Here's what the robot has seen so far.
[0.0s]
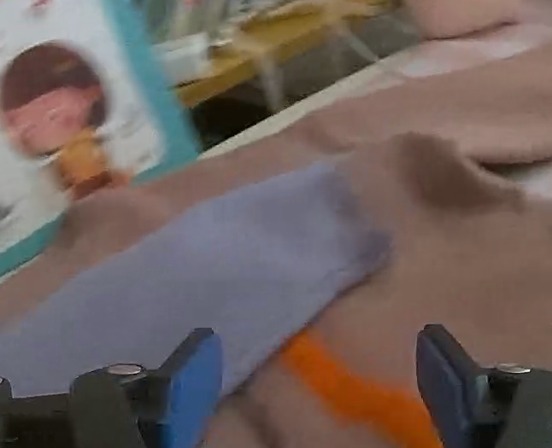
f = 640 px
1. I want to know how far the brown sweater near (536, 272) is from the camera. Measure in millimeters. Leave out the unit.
236
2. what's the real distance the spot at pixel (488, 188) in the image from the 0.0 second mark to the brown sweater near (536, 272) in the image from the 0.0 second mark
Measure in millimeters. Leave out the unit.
51
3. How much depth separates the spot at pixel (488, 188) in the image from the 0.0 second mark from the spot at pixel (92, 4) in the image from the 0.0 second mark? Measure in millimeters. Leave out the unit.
115
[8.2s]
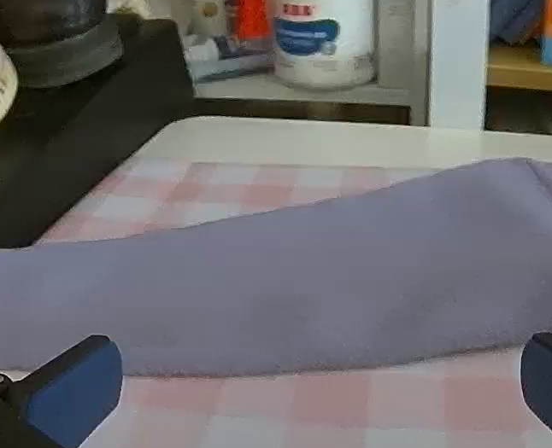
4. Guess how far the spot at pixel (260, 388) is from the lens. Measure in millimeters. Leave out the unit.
225
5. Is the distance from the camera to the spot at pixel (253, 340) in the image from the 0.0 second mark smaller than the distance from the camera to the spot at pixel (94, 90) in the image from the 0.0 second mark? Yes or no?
yes
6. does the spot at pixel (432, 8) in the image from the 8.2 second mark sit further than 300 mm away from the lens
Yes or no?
yes
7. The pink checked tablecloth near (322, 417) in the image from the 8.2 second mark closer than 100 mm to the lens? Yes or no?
no
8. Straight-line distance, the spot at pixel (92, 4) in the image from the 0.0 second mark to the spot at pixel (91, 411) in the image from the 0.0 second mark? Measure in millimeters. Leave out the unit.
357
